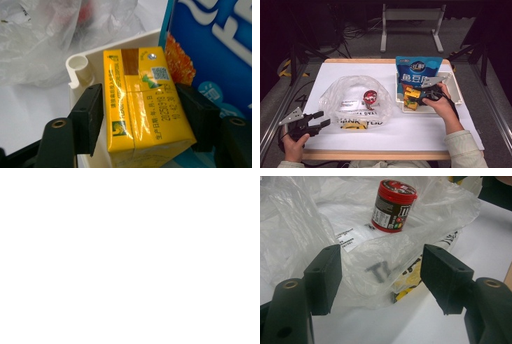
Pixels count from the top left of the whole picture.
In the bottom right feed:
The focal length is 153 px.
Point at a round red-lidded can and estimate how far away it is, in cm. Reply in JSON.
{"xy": [393, 205], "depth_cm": 24.8}
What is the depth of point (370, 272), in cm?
14.5
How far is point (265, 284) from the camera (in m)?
0.17
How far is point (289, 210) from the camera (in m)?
0.10
